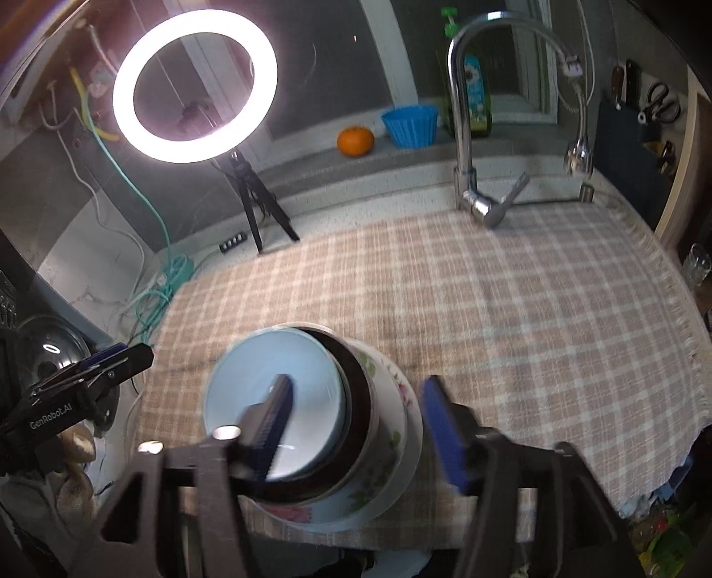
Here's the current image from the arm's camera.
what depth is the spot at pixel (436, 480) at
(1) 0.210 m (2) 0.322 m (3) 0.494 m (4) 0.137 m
(1) 0.210 m

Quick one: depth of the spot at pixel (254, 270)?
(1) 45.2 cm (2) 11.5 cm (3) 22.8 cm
(1) 45.2 cm

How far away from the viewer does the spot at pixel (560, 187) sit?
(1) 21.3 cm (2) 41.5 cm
(2) 41.5 cm

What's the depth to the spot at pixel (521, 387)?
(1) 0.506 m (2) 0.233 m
(2) 0.233 m

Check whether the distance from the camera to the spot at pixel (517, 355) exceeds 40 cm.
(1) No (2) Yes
(1) No

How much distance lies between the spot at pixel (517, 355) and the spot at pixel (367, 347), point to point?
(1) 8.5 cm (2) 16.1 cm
(2) 16.1 cm

